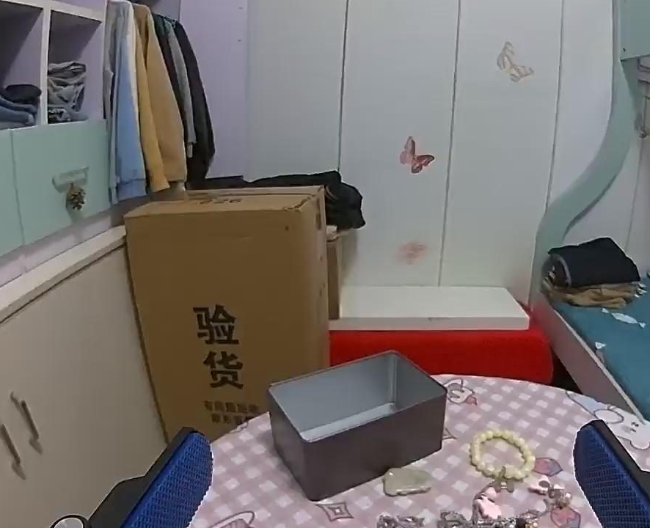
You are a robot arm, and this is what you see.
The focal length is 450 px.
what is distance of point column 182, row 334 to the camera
1063 mm

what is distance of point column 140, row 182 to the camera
1110 mm

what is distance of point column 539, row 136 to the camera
1508 mm

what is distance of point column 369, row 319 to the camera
1453 mm

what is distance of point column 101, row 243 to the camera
995 mm

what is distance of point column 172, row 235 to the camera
982 mm

